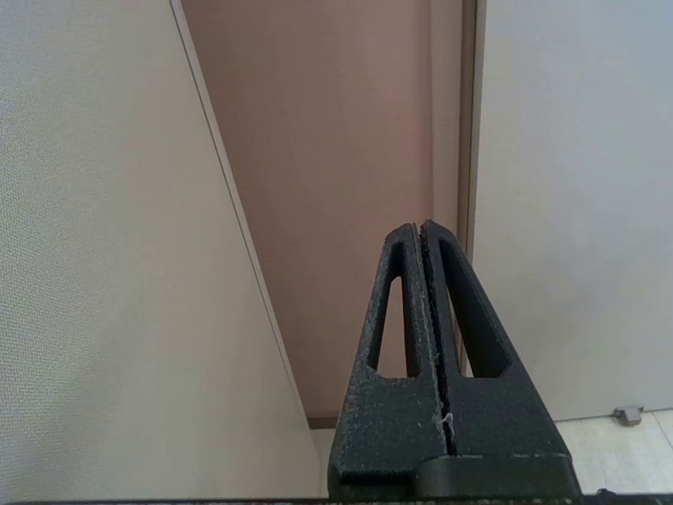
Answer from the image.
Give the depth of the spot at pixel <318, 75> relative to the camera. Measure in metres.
0.547 metres.
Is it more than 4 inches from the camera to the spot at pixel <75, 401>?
Yes.
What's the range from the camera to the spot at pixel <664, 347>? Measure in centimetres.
69.8 centimetres.
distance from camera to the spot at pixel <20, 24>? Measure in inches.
9.4 inches.
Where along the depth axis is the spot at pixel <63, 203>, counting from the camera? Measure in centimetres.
25.5 centimetres.
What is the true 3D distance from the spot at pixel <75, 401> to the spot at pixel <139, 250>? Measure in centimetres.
10.8 centimetres.
